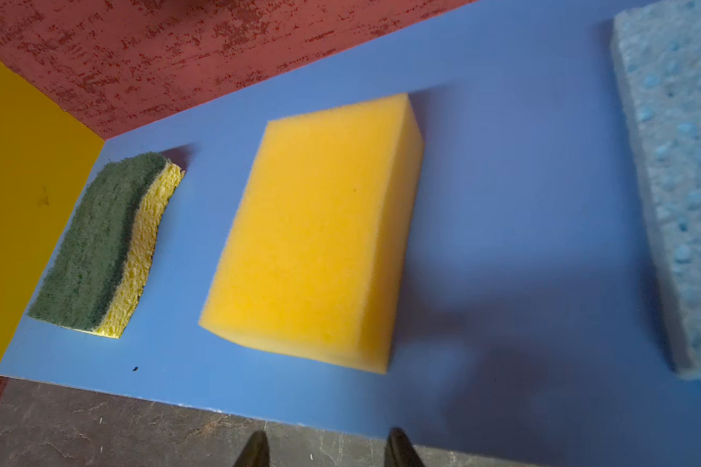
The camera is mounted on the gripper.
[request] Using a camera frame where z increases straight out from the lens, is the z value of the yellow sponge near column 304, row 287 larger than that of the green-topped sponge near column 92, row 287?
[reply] No
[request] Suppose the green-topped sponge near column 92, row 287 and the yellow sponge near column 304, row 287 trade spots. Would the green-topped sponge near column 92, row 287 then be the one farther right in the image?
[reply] Yes
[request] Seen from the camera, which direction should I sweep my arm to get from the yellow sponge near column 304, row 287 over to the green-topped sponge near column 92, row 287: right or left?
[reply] Left
